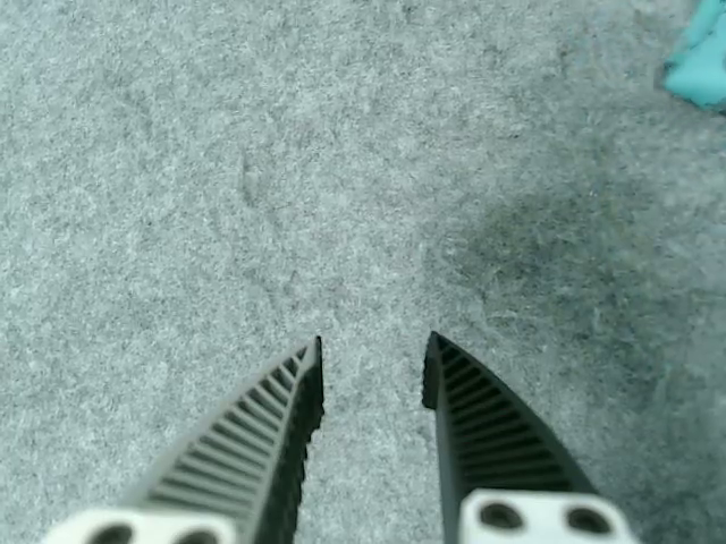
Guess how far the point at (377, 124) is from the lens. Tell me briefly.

From the lens, the point at (377, 124) is about 9.4in away.

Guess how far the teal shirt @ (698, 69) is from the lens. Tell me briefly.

From the lens, the teal shirt @ (698, 69) is about 7.5in away.

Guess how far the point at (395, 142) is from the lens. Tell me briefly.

From the lens, the point at (395, 142) is about 9.3in away.

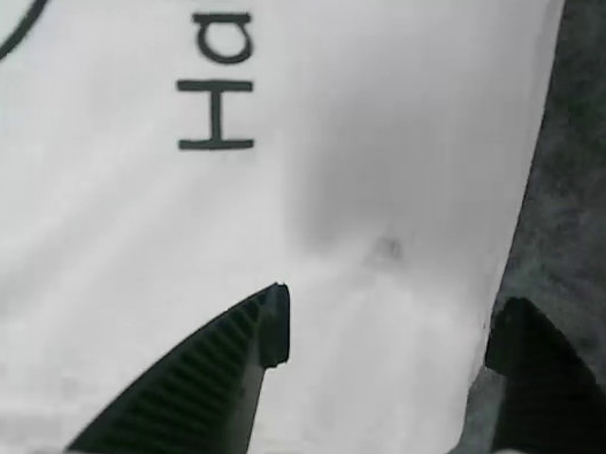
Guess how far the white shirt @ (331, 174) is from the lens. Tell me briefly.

From the lens, the white shirt @ (331, 174) is about 6.5in away.

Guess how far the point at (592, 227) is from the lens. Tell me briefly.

From the lens, the point at (592, 227) is about 6.5in away.

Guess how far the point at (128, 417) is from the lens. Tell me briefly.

From the lens, the point at (128, 417) is about 3.5in away.

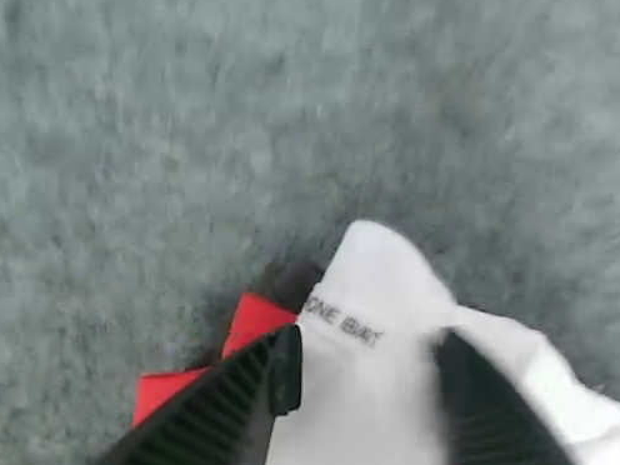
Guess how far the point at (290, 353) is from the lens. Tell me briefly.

From the lens, the point at (290, 353) is about 4.9in away.

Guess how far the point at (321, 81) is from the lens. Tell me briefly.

From the lens, the point at (321, 81) is about 8.3in away.

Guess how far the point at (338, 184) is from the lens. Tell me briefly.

From the lens, the point at (338, 184) is about 8.1in away.

